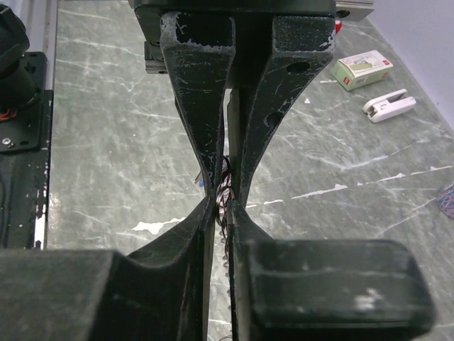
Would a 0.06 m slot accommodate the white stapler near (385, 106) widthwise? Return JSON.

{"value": true}

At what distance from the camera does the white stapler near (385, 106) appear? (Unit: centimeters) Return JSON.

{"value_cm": 50.7}

